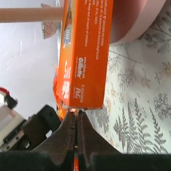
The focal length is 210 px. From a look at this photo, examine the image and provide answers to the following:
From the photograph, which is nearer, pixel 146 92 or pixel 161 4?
pixel 161 4

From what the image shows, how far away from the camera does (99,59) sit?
129mm

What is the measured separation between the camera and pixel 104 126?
0.343 meters

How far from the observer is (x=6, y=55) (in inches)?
32.06

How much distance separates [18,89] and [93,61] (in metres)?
0.822

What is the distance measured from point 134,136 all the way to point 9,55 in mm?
706

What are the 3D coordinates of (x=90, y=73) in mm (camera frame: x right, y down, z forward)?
(3, -7, 129)

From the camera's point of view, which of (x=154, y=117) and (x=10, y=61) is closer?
(x=154, y=117)

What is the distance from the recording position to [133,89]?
0.753 ft

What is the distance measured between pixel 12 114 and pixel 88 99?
22.2 centimetres

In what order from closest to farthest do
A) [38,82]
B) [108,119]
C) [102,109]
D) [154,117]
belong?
1. [154,117]
2. [108,119]
3. [102,109]
4. [38,82]

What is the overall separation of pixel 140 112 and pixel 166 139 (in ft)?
0.149

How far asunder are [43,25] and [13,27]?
0.647ft

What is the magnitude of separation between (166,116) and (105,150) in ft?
0.374

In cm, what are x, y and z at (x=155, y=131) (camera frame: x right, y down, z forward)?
(6.6, 4.4, 19.5)

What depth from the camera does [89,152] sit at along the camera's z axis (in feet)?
0.251

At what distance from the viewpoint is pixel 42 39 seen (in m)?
0.824

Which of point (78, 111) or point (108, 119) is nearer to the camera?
point (78, 111)

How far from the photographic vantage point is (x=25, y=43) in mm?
813

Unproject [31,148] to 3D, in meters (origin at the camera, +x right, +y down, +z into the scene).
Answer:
(-0.092, 0.107, 0.345)

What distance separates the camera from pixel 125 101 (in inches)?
9.92

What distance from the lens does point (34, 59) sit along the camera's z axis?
0.851m

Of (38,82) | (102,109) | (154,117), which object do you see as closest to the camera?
(154,117)
